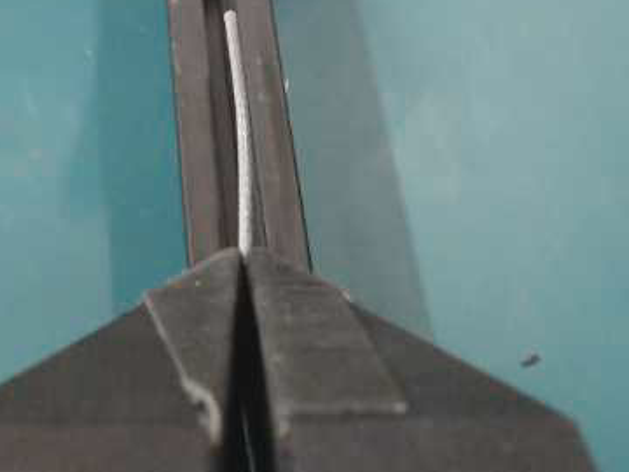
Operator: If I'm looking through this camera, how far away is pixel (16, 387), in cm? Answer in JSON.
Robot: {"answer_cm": 10.2}
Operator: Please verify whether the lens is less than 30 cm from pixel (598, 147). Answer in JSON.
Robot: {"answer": true}
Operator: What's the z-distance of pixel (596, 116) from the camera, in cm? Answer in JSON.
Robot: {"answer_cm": 25.7}
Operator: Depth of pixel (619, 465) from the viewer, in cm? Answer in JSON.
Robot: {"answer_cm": 20.9}
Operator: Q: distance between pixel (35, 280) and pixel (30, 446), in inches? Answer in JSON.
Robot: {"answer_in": 5.2}
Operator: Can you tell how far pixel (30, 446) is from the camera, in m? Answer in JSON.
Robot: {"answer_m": 0.089}
